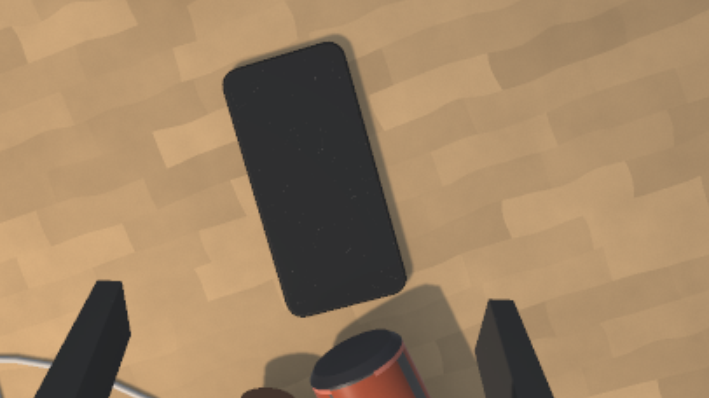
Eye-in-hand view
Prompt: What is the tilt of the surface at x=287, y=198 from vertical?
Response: 90°.

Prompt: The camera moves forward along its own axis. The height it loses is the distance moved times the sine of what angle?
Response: 82°.

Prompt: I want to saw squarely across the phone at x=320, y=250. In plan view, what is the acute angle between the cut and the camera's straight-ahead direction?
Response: 74°.

